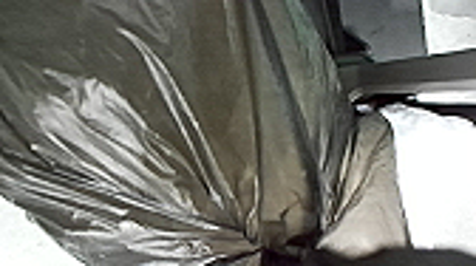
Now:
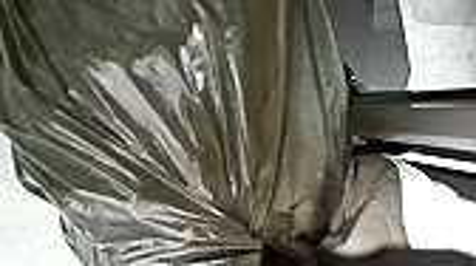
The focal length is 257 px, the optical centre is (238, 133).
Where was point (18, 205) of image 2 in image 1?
hidden
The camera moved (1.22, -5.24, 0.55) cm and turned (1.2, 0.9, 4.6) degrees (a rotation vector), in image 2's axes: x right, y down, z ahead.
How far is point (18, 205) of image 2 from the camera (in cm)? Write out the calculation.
Same point in image 1: hidden, so can't triangulate
Depth ≈ 59.8 cm
